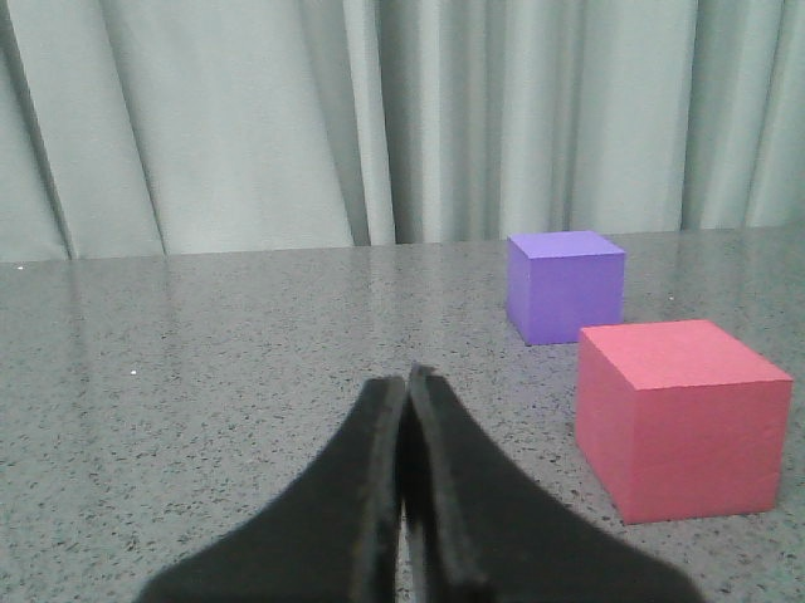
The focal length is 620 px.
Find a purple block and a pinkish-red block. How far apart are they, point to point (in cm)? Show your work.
Purple block: at (566, 275), depth ≈ 38.7 cm
Pinkish-red block: at (683, 408), depth ≈ 22.8 cm
Gap in the image plane ≈ 4.8 cm
Depth gap = 38.7 - 22.8 = 15.9 cm
Straight-line distance = √(gap in the image plane² + depth gap²) = √(4.8² + 15.9²) = 16.6 cm
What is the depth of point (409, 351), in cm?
40.1
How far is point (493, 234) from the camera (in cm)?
68.5
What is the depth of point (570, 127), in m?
0.660
